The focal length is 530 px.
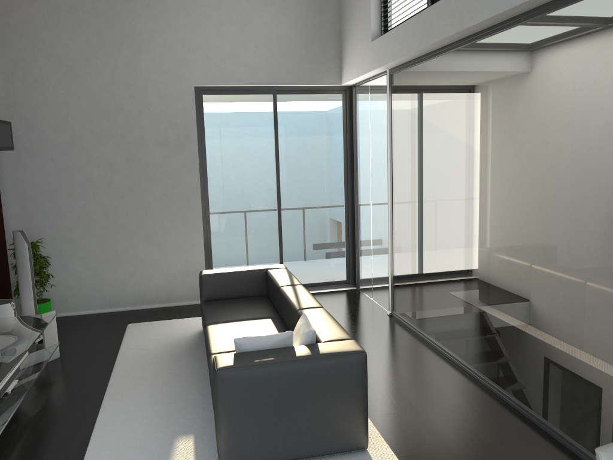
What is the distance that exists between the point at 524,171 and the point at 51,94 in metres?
5.18

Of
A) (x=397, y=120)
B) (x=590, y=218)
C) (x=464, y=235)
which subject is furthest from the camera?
(x=397, y=120)

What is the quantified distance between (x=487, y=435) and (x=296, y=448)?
4.17 ft

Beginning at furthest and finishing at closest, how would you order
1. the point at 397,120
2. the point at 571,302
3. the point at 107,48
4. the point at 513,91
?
the point at 107,48 > the point at 397,120 > the point at 513,91 > the point at 571,302

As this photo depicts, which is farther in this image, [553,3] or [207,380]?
[207,380]

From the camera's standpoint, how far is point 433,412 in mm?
3773

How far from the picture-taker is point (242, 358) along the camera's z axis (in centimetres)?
313

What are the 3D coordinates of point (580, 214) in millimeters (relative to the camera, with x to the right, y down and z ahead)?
(1570, -91, 3044)

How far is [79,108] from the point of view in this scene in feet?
20.2

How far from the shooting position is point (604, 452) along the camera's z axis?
1.55m

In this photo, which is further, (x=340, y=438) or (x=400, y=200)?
(x=400, y=200)

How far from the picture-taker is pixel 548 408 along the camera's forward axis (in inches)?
135

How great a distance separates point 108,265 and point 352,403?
427cm

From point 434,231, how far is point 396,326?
51.1 inches

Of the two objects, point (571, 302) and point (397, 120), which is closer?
point (571, 302)

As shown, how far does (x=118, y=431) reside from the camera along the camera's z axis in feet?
11.9

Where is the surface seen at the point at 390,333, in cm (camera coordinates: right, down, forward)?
(86, 106, 541)

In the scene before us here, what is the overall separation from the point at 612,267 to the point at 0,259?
593 centimetres

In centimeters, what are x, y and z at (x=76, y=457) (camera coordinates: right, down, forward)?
(-145, 144, 335)

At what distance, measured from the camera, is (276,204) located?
6934 mm

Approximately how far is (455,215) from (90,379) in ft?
11.1

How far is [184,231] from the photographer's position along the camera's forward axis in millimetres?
6611

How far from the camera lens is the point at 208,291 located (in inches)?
214
